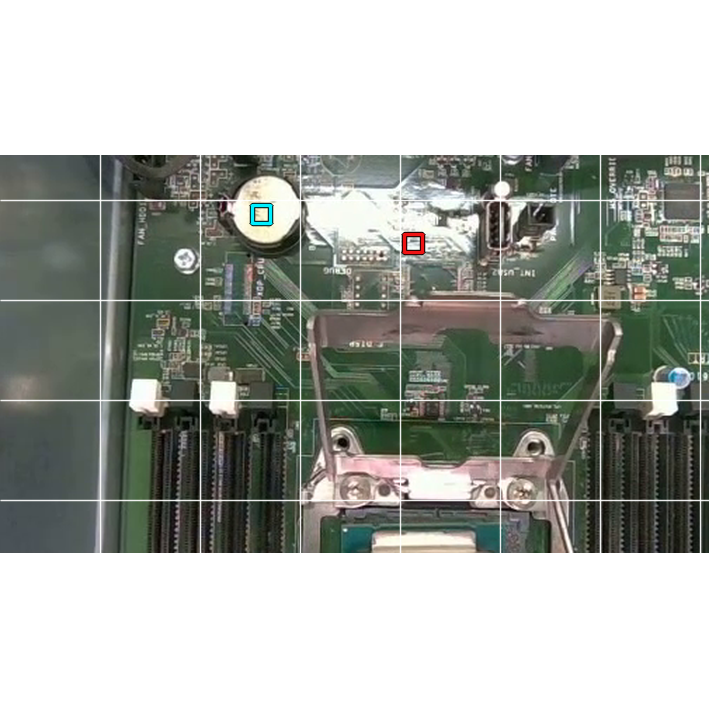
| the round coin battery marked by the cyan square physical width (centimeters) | 2.4 |
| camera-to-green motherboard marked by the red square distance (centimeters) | 16.5 |
